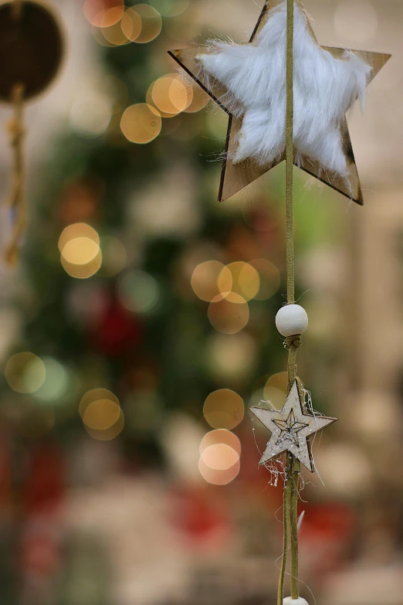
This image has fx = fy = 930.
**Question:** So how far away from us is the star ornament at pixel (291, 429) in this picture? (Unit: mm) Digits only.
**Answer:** 471

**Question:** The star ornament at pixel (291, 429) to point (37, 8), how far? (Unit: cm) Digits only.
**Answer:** 33.0

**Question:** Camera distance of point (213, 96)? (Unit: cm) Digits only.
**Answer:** 48.1

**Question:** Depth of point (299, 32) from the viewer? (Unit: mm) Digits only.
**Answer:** 482

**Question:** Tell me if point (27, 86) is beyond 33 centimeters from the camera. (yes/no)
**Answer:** yes

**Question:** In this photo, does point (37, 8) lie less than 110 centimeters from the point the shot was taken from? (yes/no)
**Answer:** yes

